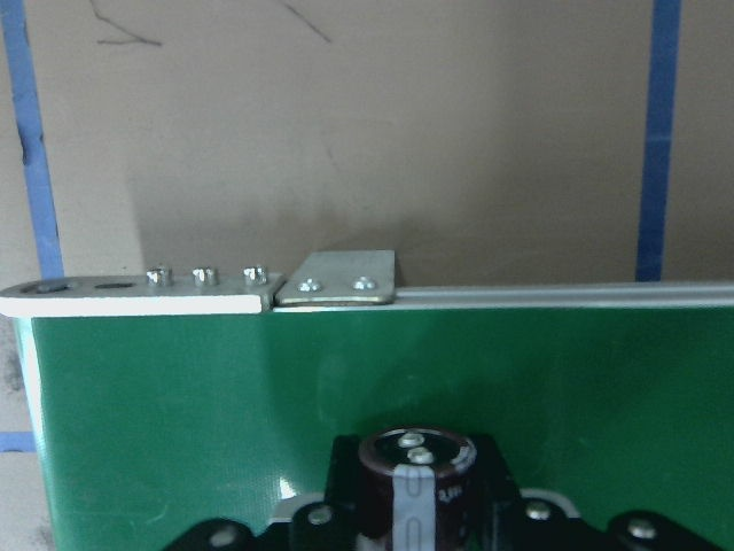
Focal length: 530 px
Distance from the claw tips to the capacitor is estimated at 0.035 meters.
